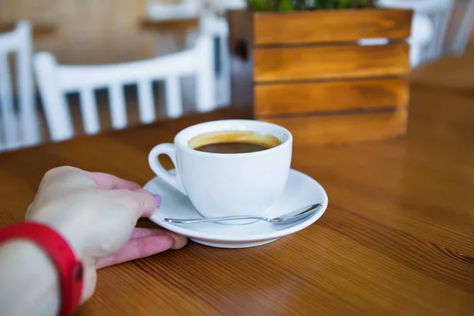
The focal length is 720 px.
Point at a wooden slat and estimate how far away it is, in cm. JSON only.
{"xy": [331, 25], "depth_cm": 91.4}
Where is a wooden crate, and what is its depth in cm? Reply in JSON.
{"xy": [322, 72], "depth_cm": 93.2}
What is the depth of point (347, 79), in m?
0.94
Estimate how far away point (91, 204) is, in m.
0.60
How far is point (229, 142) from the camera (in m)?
0.76
